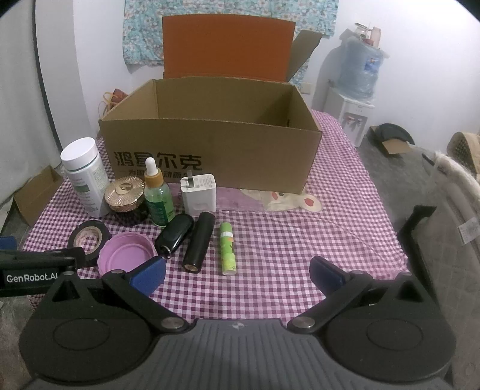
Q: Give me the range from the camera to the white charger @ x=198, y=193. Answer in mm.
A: 252 millimetres
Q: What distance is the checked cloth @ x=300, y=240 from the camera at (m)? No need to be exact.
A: 0.27 metres
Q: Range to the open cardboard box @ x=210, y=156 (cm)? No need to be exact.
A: 28 centimetres
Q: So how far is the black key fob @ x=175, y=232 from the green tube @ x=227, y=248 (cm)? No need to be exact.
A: 6 centimetres
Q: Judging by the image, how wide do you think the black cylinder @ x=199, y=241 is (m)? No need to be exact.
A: 0.02 metres
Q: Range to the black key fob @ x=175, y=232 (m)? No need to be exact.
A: 0.24 metres
